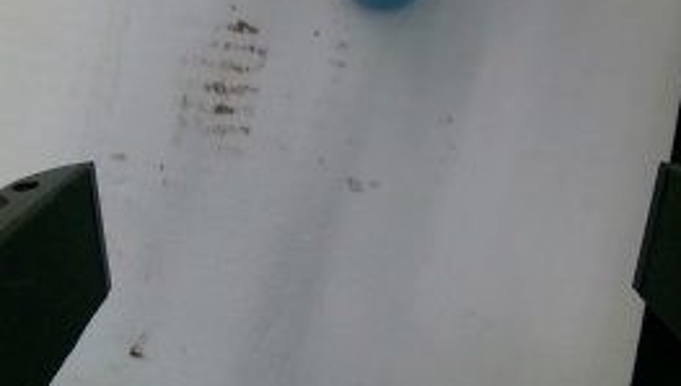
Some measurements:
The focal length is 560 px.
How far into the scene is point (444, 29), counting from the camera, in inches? 11.8 in.
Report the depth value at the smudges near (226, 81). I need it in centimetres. 29.6 cm.
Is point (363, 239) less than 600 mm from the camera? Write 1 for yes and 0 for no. 1
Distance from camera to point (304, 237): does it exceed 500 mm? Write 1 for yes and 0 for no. 0
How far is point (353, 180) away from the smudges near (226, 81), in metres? 0.086 m.
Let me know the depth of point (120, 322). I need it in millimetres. 292 mm.
